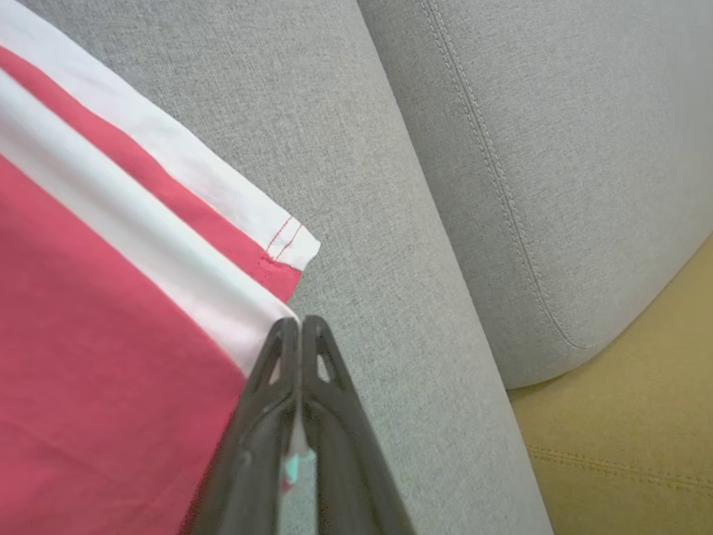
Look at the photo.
Which has the larger distance to the camera, the grey back cushion near column 596, row 127 or the spot at pixel column 578, row 494? Answer: the grey back cushion near column 596, row 127
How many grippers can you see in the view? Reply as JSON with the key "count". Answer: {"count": 1}
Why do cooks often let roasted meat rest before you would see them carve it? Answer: Resting helps the meat keep more of its juices when it is cut.
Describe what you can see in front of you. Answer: A red and white piece of fabric lies on a grey upholstered seat, with my dark gripper closed at its edge. Beside it is another grey padded section with a stitched seam. A mustard-yellow upholstered surface, also stitched, is at the lower right.
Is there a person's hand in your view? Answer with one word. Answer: No
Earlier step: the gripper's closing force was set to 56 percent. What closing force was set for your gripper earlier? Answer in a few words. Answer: 56 percent
What's the distance to the yellow cushion near column 682, row 431 from the camera position? Answer: approximately 34.1 cm
